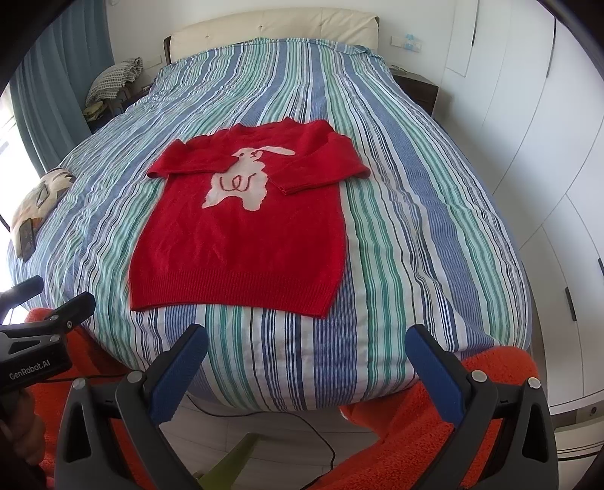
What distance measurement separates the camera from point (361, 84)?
0.820 metres

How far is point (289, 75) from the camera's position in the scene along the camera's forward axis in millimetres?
930

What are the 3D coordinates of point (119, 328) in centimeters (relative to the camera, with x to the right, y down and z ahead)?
(-30.3, 11.4, 27.4)

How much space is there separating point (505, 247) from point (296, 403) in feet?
1.462

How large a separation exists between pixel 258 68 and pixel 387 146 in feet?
3.606

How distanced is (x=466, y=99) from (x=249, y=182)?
173.2cm

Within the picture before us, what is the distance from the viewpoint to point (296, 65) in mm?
985

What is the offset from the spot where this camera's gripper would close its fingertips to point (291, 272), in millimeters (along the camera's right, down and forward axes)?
(-19, -18, 163)

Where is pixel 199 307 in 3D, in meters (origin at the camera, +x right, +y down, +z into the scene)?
(-0.137, 0.063, 0.272)

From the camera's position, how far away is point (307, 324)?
0.263 m

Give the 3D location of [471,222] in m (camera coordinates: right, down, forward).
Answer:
(0.306, -0.067, 0.347)

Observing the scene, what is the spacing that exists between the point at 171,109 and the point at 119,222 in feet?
2.372

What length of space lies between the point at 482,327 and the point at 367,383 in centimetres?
18.2

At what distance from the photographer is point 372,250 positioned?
0.316 metres

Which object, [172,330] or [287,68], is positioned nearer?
[172,330]

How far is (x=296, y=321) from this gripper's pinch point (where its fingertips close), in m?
0.141

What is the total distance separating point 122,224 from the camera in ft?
1.180

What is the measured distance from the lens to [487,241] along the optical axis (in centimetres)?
32.1

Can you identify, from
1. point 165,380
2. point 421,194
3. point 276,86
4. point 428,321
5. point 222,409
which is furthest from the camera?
point 276,86

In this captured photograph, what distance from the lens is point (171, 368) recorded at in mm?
72

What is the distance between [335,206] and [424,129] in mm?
441

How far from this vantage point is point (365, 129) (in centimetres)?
50.8

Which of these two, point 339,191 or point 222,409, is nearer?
point 339,191

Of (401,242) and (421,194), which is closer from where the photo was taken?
(401,242)

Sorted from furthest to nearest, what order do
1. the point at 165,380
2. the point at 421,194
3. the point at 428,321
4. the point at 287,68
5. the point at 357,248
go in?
the point at 287,68, the point at 421,194, the point at 357,248, the point at 428,321, the point at 165,380

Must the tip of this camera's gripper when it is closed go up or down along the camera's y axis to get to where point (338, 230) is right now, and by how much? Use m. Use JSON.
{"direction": "up", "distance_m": 0.076}

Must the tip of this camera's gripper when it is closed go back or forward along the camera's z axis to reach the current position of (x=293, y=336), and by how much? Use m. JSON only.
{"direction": "forward", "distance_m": 0.130}
